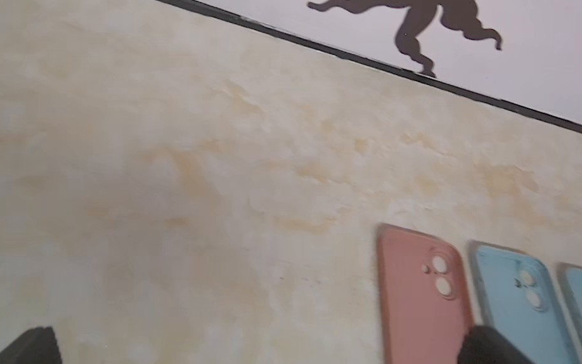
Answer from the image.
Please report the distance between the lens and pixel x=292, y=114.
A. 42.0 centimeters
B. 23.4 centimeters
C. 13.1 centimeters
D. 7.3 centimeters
A
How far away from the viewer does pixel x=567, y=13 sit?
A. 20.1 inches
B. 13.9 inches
A
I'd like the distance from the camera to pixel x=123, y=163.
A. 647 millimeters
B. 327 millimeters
B
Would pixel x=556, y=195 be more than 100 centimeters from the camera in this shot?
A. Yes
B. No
B
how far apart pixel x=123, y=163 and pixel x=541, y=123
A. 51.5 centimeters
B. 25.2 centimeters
A
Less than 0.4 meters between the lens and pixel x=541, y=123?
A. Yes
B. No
B
